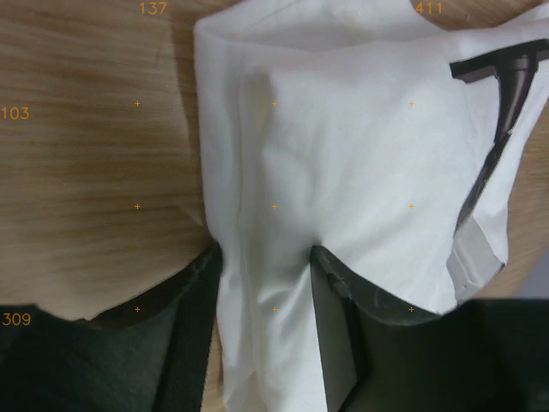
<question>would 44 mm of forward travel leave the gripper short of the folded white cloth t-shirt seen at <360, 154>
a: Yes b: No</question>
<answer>b: No</answer>
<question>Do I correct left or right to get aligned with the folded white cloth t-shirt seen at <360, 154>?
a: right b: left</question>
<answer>a: right</answer>
